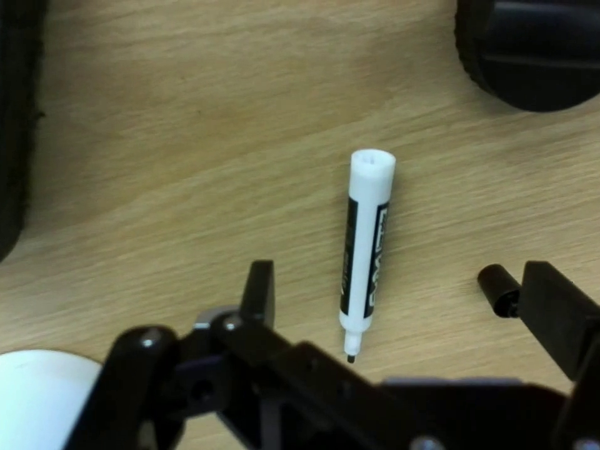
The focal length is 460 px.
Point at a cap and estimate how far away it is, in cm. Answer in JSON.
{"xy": [495, 287], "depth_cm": 22.7}
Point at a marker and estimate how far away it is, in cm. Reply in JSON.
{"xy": [365, 240], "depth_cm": 19.8}
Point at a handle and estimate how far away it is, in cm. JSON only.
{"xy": [569, 38], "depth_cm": 12.8}
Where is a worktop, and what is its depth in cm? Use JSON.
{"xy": [188, 174], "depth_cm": 19.5}
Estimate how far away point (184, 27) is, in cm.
16.7
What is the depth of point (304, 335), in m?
0.25
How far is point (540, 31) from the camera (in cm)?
12.8
